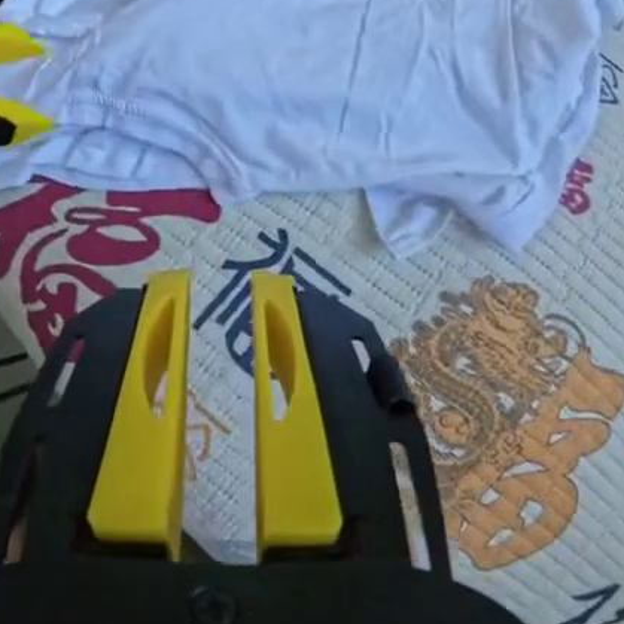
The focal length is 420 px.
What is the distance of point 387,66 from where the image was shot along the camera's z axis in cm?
21.1

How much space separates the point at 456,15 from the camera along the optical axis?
21.2 centimetres

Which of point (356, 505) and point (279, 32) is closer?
point (356, 505)

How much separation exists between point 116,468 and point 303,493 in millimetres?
32

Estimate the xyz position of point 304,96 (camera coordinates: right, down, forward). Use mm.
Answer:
(0, -118, 215)

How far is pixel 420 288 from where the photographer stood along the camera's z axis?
9.62 inches

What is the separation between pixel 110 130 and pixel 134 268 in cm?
9.7

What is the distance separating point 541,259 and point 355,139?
135 mm

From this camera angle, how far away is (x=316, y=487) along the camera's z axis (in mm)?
68

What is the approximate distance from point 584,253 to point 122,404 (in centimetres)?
27.8

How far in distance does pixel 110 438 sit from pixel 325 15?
0.245 meters

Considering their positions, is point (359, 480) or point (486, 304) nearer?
point (359, 480)

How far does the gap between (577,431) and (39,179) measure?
398 mm

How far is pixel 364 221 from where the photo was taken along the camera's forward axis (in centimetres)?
24.8

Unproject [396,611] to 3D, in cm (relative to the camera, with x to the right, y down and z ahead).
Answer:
(1.3, 4.0, 4.9)

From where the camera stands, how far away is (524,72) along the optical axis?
0.685ft

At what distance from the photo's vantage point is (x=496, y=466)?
0.235 metres

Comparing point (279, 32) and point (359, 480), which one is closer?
point (359, 480)

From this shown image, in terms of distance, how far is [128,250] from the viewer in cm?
24.6

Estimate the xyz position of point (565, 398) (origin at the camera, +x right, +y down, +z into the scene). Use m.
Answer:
(0.157, 0.053, 0.238)

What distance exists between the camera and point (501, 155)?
0.752ft
